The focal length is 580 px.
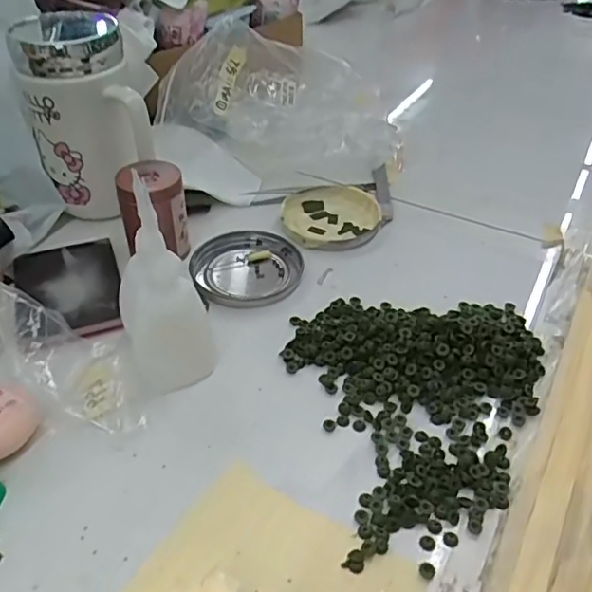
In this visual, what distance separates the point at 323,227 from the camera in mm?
469

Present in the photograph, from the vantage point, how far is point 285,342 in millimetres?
368

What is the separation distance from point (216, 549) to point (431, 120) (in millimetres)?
1236

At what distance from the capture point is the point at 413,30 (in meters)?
1.052

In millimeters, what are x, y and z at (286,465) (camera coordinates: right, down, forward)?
(-5, 88, 302)

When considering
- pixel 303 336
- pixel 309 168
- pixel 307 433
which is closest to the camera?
pixel 307 433

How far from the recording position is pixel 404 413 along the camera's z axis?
0.327 meters

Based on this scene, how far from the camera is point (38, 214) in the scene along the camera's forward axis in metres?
0.438

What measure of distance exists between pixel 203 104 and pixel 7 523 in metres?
0.353

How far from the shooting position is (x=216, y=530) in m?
0.274

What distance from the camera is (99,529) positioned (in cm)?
27.5

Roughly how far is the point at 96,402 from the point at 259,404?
91mm

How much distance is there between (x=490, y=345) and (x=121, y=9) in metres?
0.452

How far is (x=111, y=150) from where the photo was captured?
42.5 centimetres

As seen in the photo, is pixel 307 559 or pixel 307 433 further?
pixel 307 433

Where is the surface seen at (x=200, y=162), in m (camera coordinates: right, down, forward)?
(-0.087, -0.121, 0.530)

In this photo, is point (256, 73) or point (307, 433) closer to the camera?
point (307, 433)

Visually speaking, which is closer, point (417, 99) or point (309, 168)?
point (309, 168)

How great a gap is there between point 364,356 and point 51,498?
0.183m

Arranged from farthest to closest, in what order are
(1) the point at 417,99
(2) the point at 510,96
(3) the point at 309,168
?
1. (1) the point at 417,99
2. (2) the point at 510,96
3. (3) the point at 309,168

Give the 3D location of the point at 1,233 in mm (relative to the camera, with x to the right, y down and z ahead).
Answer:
(-190, -40, 377)

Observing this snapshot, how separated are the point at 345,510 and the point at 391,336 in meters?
0.111

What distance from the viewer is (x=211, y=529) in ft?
0.902
